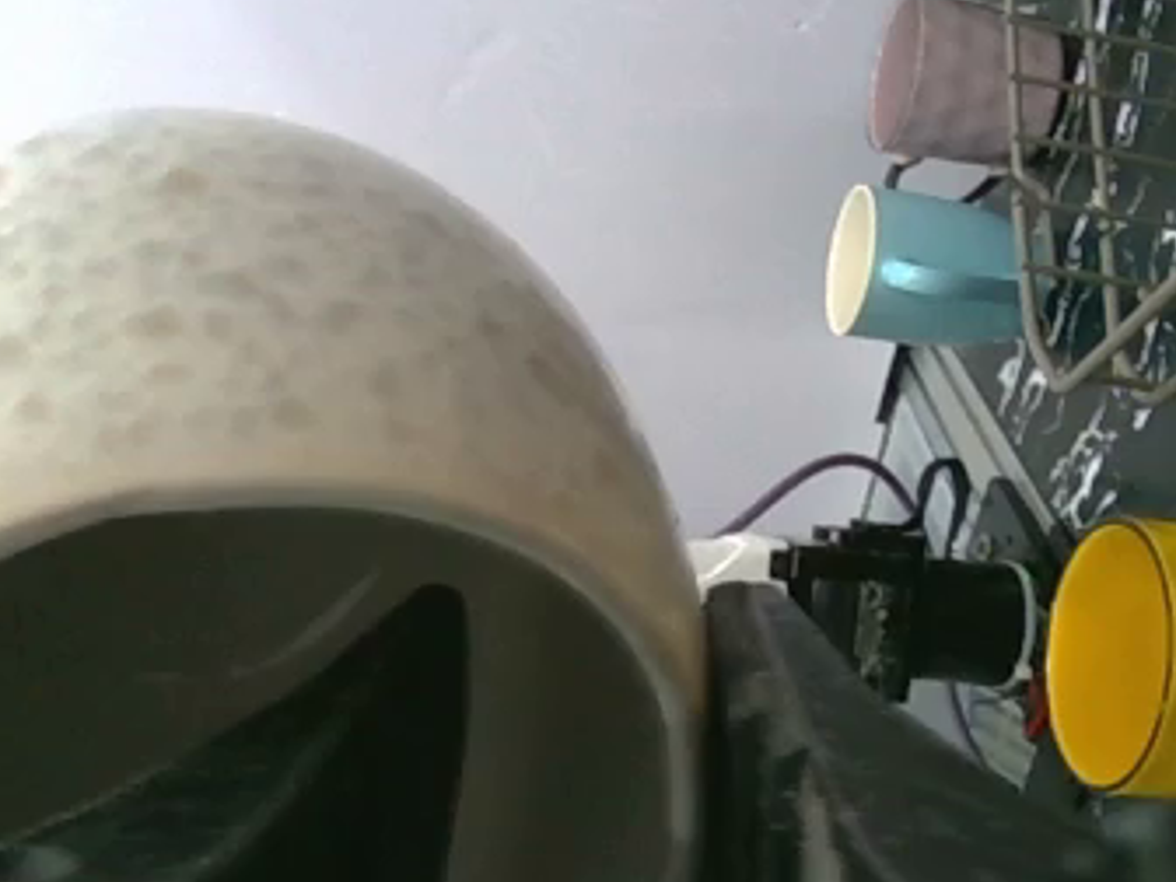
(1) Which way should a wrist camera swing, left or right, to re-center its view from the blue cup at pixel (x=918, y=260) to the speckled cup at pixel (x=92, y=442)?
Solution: Left.
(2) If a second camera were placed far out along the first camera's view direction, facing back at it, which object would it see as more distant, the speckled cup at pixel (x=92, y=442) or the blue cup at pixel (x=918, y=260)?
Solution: The speckled cup.
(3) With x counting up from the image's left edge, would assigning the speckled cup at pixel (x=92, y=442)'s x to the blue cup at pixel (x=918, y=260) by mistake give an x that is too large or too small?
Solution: Too small.
